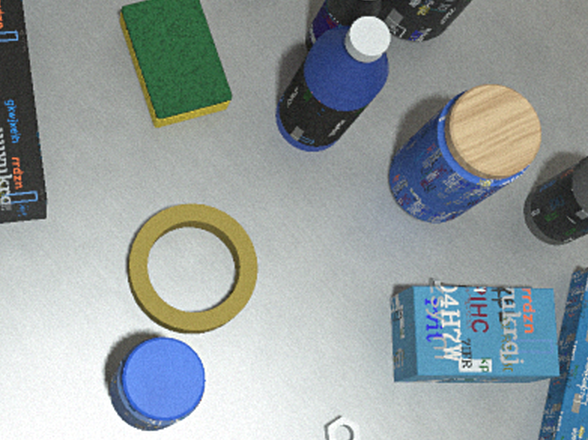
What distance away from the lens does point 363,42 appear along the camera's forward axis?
2.645 ft

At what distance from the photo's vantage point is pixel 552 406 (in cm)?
95.1

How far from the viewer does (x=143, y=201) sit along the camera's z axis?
930 mm

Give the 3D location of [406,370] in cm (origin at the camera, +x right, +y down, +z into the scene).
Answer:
(9.1, 12.2, 91.0)

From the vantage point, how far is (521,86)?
1033 millimetres

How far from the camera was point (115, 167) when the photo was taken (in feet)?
3.058

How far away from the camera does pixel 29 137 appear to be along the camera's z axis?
85.6cm

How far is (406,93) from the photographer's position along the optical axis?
1007mm

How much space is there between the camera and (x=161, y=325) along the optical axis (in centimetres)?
90.1

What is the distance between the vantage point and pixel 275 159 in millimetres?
965
